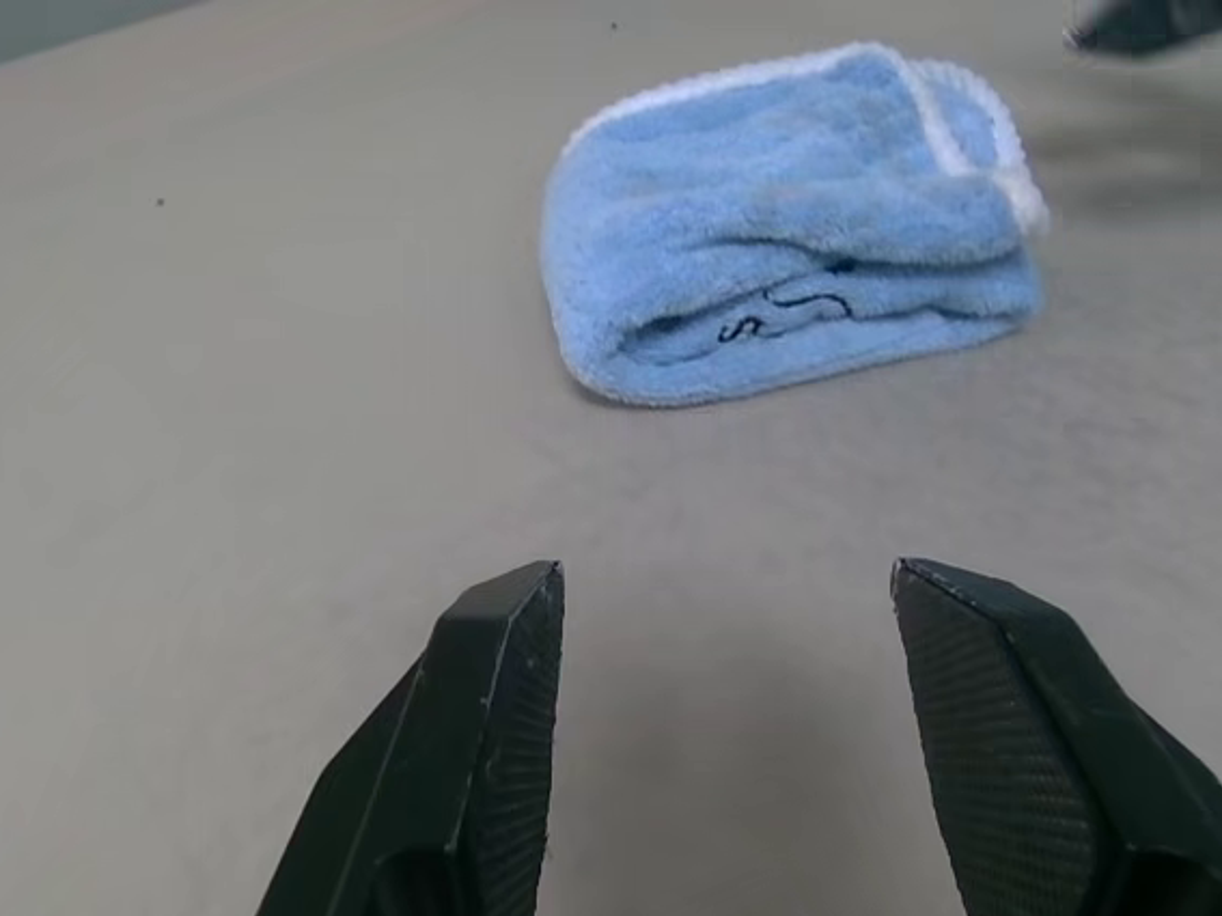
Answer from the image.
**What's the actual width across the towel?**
Something like 13.3 cm.

